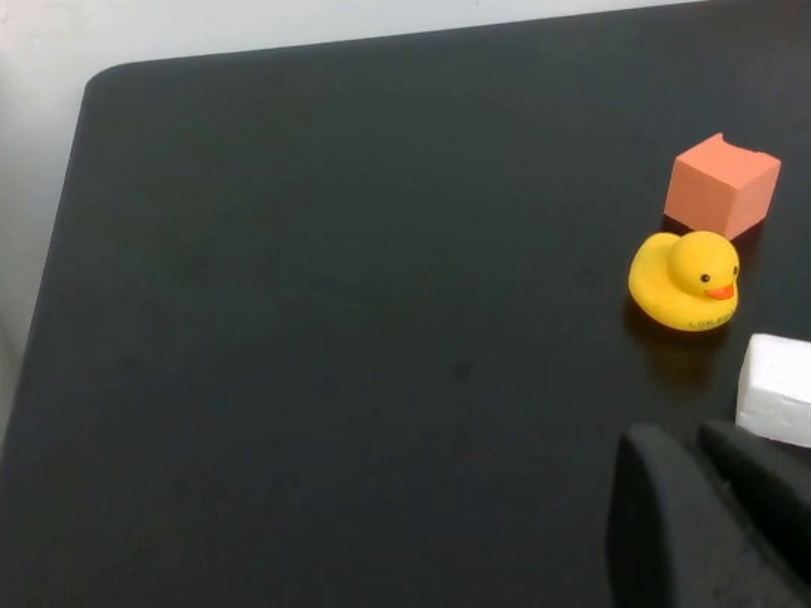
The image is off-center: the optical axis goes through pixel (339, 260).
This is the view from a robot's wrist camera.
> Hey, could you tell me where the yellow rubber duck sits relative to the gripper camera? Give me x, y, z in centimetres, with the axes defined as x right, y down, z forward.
15.8, 0.8, 41.7
